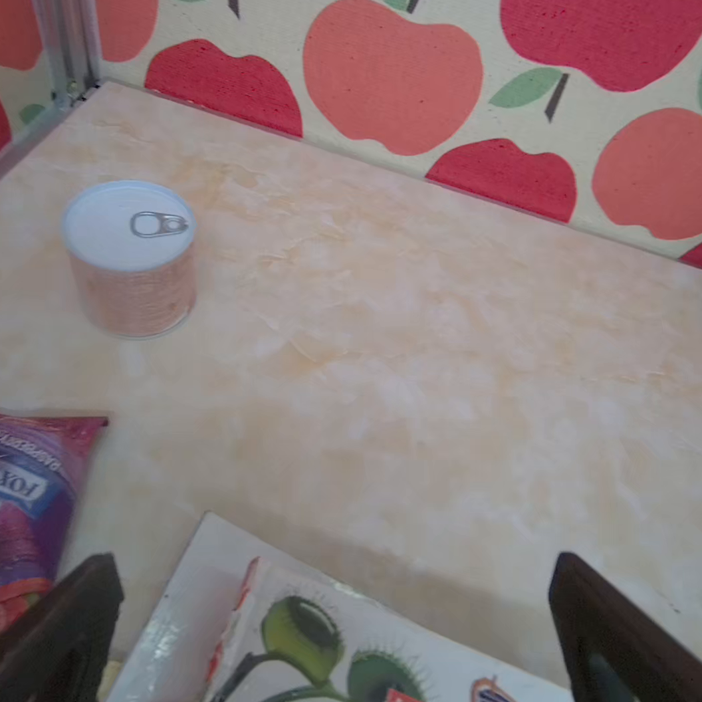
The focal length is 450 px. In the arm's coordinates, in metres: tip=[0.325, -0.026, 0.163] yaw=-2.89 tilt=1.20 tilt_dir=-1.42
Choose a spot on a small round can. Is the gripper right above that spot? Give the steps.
Small round can: at (127, 220)
Going straight down, the gripper lands at: (275, 638)
Offset right in the image ≈ -0.106 m
Offset up in the image ≈ 0.198 m
Image right, in the arm's axes = (cos(yaw), sin(yaw)) = (cos(-2.89), sin(-2.89)) = (-0.969, -0.249)
Image up, in the arm's axes = (-sin(yaw), cos(yaw)) = (0.249, -0.969)
Move = offset right * image right + offset up * image up = -0.106 * (-0.969, -0.249) + 0.198 * (0.249, -0.969) = (0.152, -0.165) m
Target = tip + move = (0.325, -0.026) + (0.152, -0.165) = (0.477, -0.191) m
Length of the move = sqrt(0.152^2 + (-0.165)^2) = 0.224 m
Lined up (within 0.02 m)? 0.224 >= 0.02, so no
